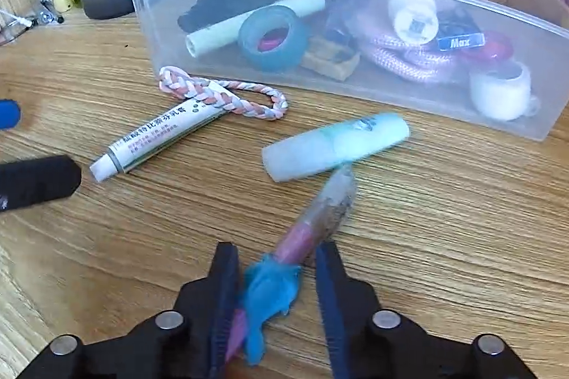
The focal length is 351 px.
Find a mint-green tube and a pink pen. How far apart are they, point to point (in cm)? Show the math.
Mint-green tube: at (336, 147), depth ≈ 15.3 cm
Pink pen: at (320, 212), depth ≈ 13.4 cm
Offset across the image ≈ 2.8 cm
Depth offset = 15.3 - 13.4 = 1.9 cm
Total distance = √(offset across the image² + depth offset²) = √(2.8² + 1.9²) = 3.4 cm
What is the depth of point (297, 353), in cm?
10.8
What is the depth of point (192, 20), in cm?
17.8
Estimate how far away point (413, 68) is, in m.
0.164
